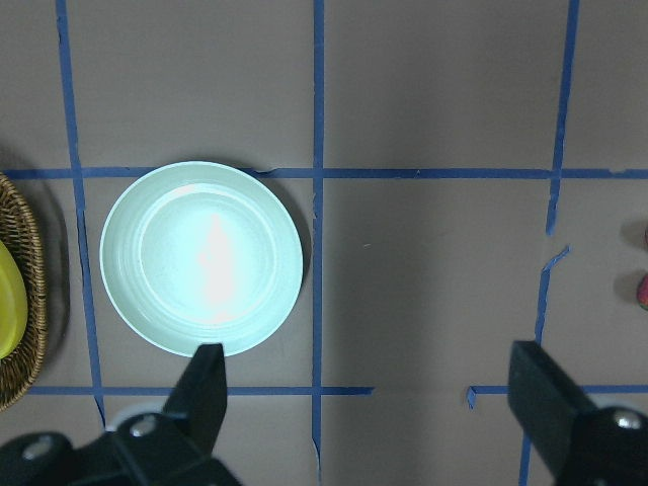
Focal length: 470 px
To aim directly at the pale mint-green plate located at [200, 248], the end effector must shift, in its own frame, down.
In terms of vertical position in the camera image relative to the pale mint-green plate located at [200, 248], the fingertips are further down.
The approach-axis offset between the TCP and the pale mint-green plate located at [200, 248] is 0.310 m.
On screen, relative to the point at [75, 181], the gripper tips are lower.
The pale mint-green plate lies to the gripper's left.
